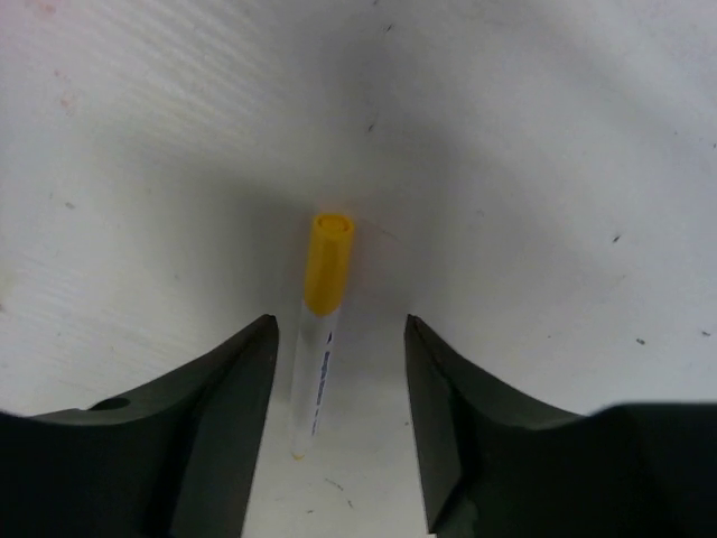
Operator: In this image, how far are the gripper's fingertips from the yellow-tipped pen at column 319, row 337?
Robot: 0.011 m
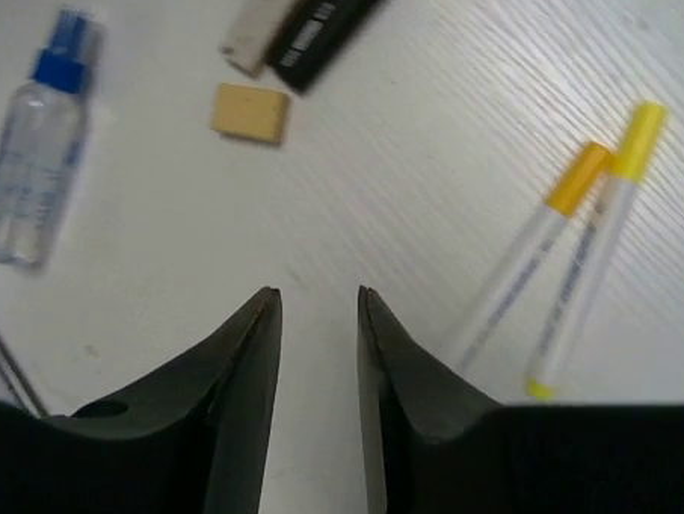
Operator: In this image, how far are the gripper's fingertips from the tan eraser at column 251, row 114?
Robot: 0.140 m
